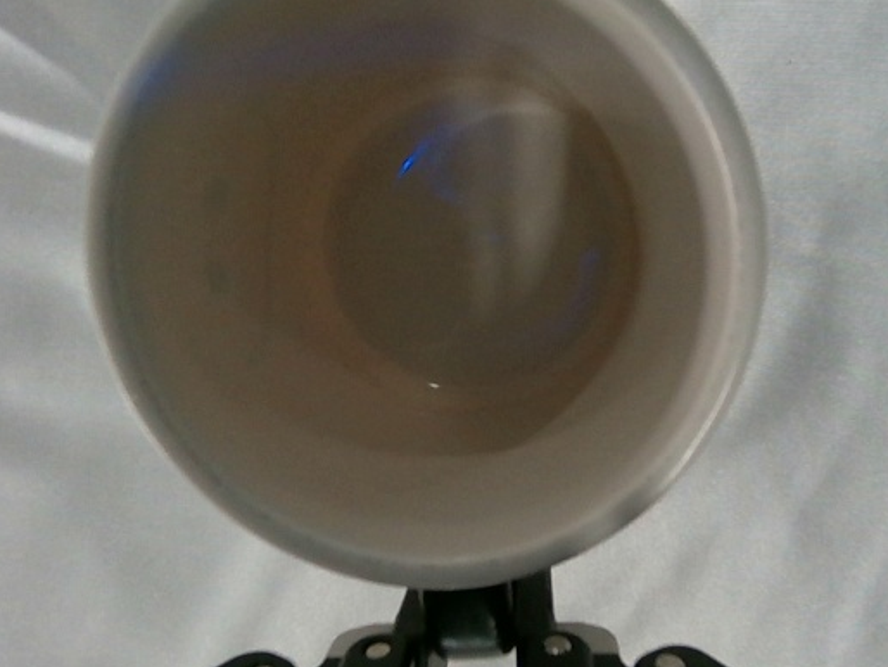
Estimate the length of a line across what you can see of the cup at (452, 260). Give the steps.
Actual size ~ 13.7 cm
Edge pixels: (90, 260), (764, 260)
Size in the image = 764 - 90 = 674 px
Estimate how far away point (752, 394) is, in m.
0.19
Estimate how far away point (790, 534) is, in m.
0.20
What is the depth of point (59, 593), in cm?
18.4
